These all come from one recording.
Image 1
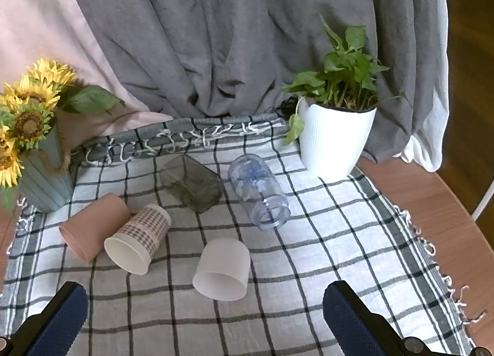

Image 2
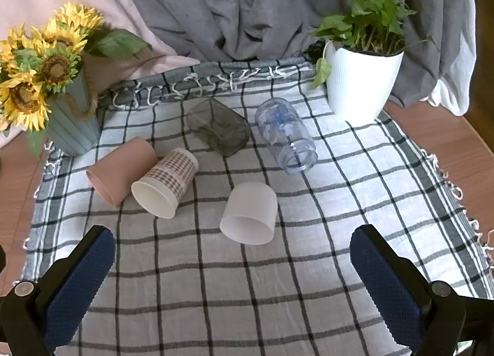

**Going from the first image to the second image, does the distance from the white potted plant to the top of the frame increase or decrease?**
Decrease.

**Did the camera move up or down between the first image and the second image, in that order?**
Down.

